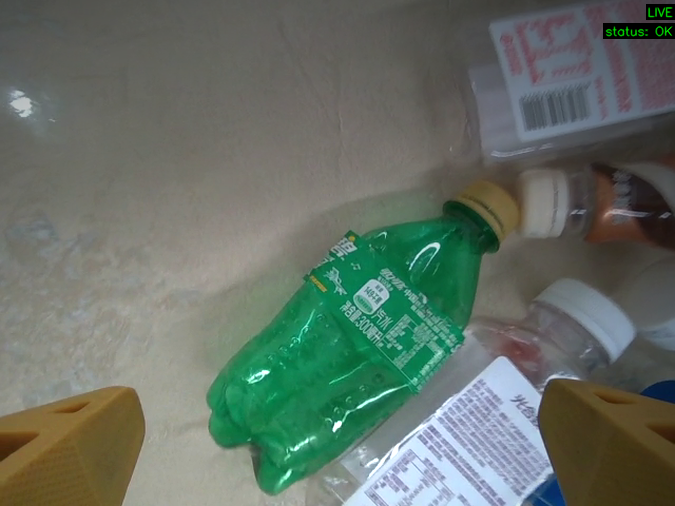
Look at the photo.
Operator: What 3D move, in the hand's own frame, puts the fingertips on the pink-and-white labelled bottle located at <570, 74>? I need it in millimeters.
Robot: right by 94 mm, then up by 64 mm, then forward by 110 mm
